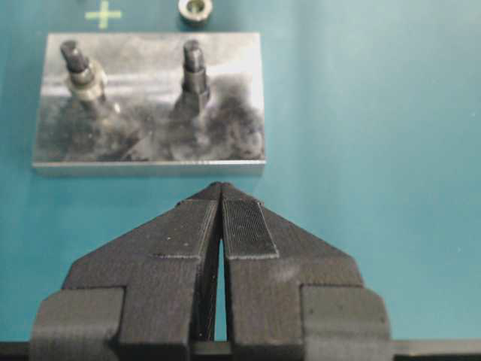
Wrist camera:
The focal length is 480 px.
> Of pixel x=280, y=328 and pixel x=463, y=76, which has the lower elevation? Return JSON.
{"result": "pixel x=463, y=76"}
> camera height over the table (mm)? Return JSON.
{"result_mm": 298}
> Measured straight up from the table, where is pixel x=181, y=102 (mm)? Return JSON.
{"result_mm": 21}
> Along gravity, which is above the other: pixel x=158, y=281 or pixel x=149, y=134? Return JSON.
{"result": "pixel x=158, y=281"}
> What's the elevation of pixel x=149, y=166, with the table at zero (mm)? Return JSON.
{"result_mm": 17}
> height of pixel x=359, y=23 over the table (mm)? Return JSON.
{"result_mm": 0}
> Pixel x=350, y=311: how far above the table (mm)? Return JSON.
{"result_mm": 230}
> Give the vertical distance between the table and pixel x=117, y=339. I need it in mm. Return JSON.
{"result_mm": 232}
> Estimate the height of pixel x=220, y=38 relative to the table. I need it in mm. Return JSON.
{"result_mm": 21}
